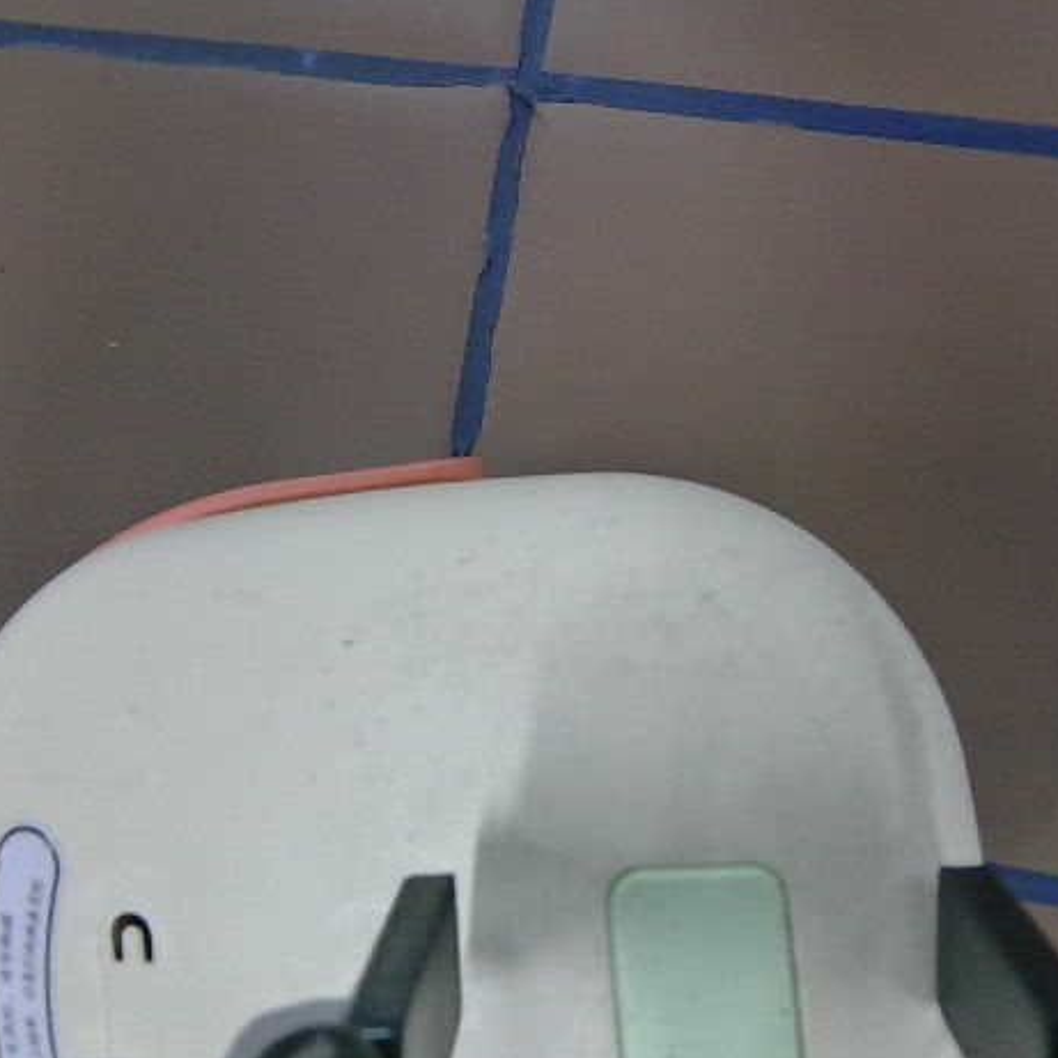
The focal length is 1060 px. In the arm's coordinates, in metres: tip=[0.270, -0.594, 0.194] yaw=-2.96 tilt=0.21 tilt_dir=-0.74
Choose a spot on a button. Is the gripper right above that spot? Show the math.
Button: at (703, 967)
Spot straight below the gripper: (699, 904)
Offset right in the image ≈ 0.001 m
Offset up in the image ≈ -0.009 m
Image right, in the arm's axes = (cos(yaw), sin(yaw)) = (cos(-2.96), sin(-2.96)) = (-0.984, -0.181)
Image up, in the arm's axes = (-sin(yaw), cos(yaw)) = (0.181, -0.984)
Move = offset right · image right + offset up · image up = 0.001 · (-0.984, -0.181) + (-0.009) · (0.181, -0.984) = (-0.003, 0.009) m
New position = tip + move = (0.270, -0.594) + (-0.003, 0.009) = (0.267, -0.585) m
Length of the move = √((-0.003)² + 0.009²) = 0.009 m
Lined up (within 0.02 m)? 0.009 < 0.02, so yes
